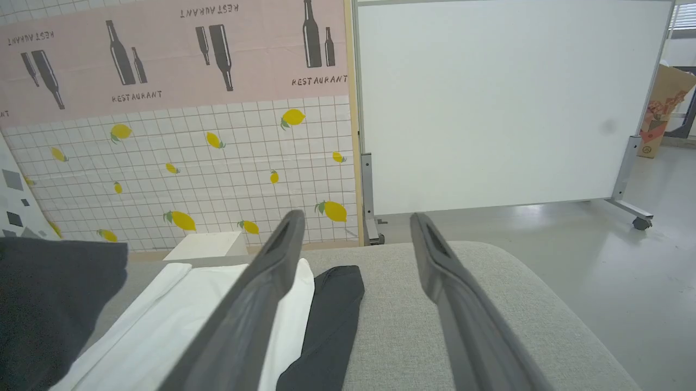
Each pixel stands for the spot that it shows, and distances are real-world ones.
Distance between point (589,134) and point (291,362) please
137.7 centimeters.

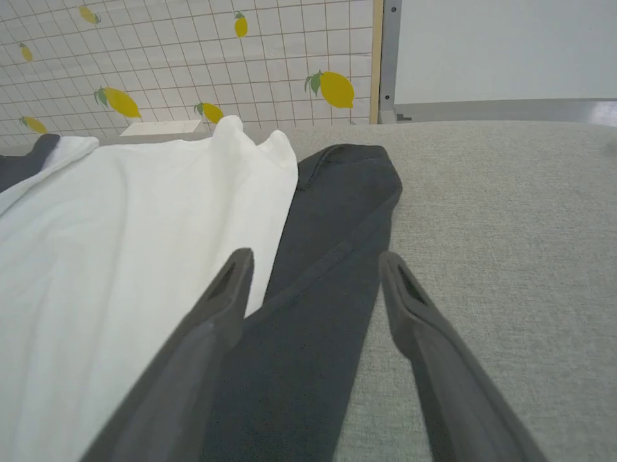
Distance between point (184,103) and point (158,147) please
62.2 centimeters.

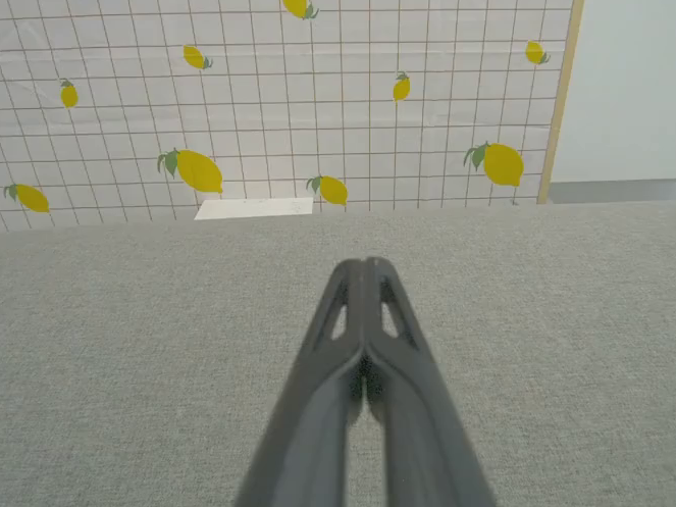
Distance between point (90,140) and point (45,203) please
18.8 centimeters.

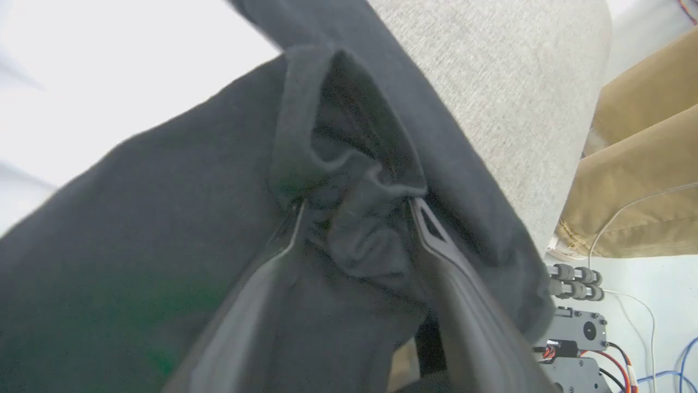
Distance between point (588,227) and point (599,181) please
12.2 centimeters.

